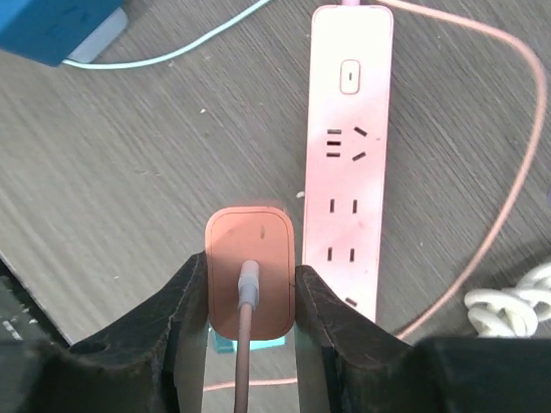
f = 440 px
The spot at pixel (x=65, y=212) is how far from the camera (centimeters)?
28.6 centimeters
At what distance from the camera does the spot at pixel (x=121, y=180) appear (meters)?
0.282 meters
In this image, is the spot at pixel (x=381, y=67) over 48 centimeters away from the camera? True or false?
False
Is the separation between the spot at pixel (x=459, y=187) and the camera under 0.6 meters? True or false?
True
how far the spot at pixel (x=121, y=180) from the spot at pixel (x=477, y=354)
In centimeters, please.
27.5 centimeters
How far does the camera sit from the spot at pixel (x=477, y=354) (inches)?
1.3 inches
